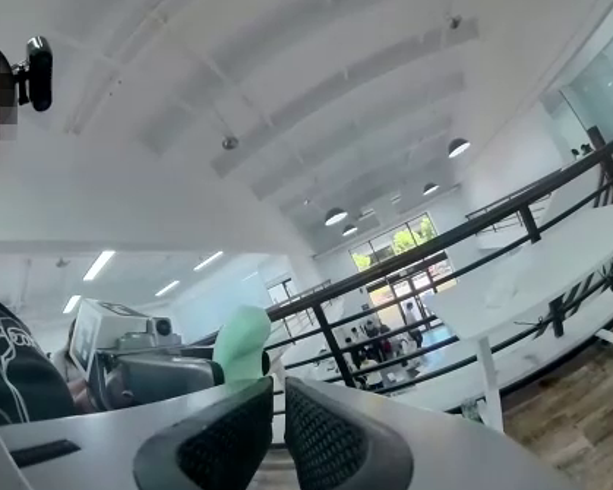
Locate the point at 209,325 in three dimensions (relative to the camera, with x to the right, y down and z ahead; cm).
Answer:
(-258.8, 213.8, 532.3)

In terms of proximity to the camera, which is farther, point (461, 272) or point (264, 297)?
point (264, 297)

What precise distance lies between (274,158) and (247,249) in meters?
1.954

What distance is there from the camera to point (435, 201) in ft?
23.511

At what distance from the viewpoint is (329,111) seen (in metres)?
3.965

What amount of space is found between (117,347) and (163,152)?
3.557 meters

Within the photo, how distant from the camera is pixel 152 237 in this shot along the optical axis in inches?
93.94

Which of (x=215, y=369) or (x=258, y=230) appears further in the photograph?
(x=258, y=230)

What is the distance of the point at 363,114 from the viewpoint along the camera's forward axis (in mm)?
4336

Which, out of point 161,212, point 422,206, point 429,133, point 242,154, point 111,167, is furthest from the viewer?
point 422,206

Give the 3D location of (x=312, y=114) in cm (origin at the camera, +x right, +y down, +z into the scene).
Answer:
(13.9, -233.7, 376.9)

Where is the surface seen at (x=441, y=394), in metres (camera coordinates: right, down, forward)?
(0.881, 0.905, 1.112)

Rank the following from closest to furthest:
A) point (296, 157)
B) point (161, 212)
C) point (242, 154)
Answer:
1. point (161, 212)
2. point (242, 154)
3. point (296, 157)

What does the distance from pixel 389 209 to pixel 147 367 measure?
24.767ft

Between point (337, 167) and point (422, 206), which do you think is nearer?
point (337, 167)

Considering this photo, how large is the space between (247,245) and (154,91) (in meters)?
3.068

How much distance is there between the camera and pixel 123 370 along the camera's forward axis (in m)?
0.127

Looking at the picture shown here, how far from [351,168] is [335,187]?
704 mm

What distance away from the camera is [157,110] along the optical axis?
221.4 cm

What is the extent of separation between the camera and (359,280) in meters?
1.284

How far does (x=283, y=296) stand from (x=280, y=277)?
530 millimetres

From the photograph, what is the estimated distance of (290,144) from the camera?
4325 mm

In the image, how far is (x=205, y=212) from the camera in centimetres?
343.2
